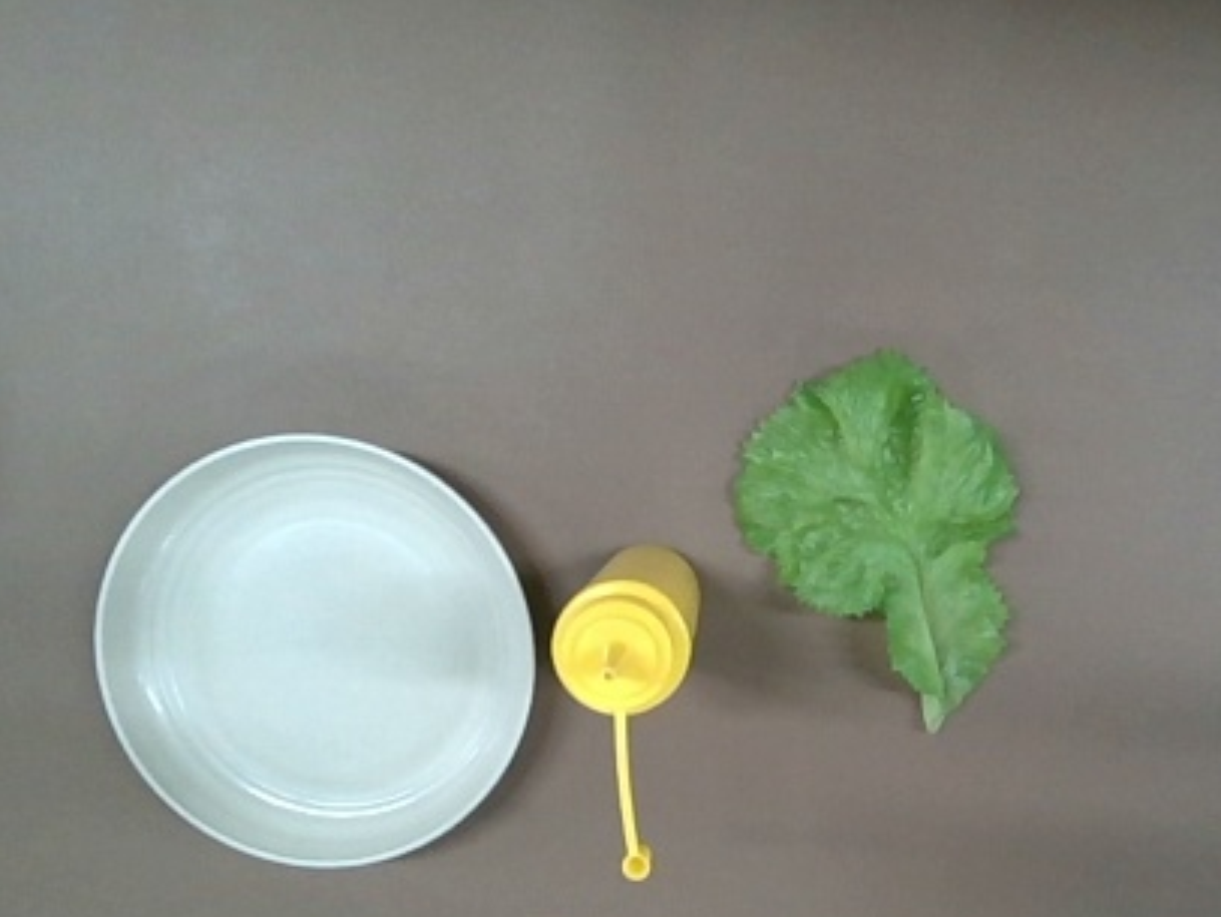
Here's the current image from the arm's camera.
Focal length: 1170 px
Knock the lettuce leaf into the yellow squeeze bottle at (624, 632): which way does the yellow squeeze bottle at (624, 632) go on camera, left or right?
left

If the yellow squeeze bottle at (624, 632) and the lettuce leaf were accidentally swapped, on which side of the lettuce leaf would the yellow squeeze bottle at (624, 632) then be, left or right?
right

